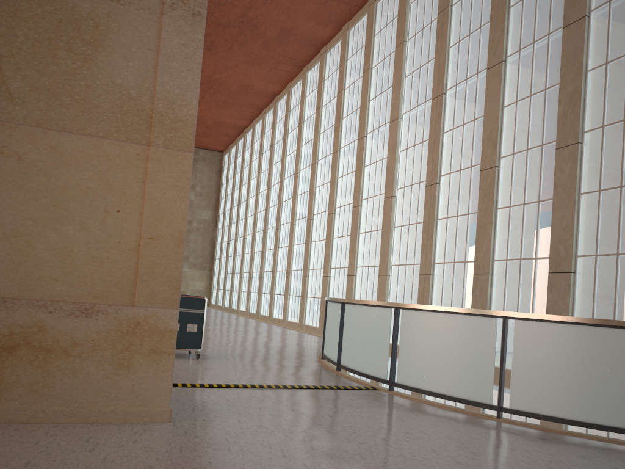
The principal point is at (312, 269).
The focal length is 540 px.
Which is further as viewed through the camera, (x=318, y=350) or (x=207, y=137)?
(x=207, y=137)

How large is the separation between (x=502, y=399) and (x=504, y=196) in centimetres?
999

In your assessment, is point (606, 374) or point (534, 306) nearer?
point (606, 374)

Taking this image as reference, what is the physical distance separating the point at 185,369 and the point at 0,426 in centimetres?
537

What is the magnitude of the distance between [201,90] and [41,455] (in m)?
41.4

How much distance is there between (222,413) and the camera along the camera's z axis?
25.2ft

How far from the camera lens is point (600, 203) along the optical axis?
1385 cm

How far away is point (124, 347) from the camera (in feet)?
22.3

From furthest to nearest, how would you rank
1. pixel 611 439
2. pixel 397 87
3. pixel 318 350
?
pixel 397 87 → pixel 318 350 → pixel 611 439

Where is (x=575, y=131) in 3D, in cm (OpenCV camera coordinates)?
(713, -375, 1463)

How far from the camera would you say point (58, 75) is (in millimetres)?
6593

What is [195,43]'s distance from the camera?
718 cm

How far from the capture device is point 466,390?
928cm

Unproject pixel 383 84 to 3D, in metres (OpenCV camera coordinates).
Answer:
(3.41, -8.89, 25.93)

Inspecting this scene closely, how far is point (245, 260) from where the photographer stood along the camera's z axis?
48.1 m

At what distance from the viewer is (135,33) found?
693 cm

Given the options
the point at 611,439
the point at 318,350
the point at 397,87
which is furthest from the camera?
the point at 397,87

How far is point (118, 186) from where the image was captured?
268 inches

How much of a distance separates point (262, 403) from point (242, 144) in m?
47.8

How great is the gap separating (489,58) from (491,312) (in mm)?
12608

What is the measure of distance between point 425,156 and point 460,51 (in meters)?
4.06

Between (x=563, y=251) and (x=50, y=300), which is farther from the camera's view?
(x=563, y=251)

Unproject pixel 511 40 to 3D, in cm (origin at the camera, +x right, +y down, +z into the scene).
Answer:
(649, -749, 1766)
